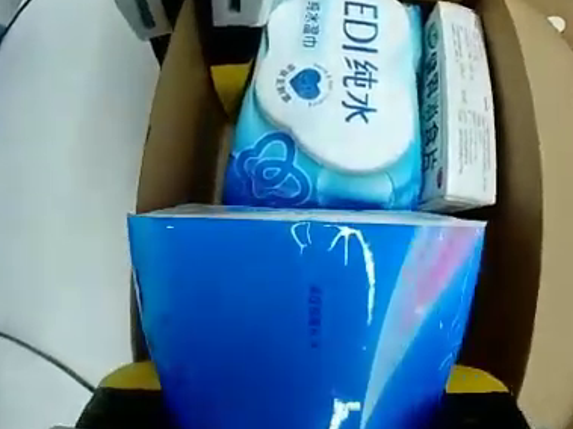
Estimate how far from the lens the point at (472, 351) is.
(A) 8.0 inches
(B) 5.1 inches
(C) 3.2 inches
(B)
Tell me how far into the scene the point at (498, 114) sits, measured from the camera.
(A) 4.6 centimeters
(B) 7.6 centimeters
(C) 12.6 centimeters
(C)
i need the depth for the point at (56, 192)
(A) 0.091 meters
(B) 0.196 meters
(B)
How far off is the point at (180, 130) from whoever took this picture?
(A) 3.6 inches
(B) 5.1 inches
(B)
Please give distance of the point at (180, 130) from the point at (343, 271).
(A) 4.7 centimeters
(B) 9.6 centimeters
(B)
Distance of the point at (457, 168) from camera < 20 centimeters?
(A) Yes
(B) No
(A)
